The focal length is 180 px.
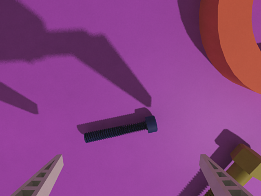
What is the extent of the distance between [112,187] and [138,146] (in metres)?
0.048

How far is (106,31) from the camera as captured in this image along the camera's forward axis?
0.392ft

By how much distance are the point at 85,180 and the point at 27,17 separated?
13.2cm

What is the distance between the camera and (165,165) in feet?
0.520

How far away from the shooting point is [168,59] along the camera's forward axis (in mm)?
128

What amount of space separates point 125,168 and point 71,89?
0.264 ft

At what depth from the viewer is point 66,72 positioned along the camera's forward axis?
127mm

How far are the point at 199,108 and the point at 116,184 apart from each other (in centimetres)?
9.8

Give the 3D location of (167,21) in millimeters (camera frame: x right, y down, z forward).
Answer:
(24, -50, 120)

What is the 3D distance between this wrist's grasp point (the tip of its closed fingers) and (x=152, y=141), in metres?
0.043

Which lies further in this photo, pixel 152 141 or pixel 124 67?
pixel 152 141

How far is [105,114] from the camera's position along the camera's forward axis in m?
0.139

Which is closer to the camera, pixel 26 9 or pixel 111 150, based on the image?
pixel 26 9

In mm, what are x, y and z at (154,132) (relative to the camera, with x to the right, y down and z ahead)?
(19, 28, 147)

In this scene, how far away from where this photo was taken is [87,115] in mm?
138

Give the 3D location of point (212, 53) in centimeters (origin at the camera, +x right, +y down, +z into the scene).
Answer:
(5.3, -2.9, 11.8)

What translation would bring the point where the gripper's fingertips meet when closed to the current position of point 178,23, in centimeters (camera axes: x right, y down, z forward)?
(3.1, -8.6, 1.0)

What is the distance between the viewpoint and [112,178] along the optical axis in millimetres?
159

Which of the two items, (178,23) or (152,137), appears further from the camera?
(152,137)

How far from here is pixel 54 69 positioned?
125mm

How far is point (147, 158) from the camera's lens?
155 mm

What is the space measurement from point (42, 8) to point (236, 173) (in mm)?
183

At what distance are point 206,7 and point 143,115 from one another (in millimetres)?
83

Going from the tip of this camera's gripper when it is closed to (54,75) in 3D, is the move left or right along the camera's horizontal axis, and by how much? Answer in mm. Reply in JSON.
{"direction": "left", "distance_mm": 53}
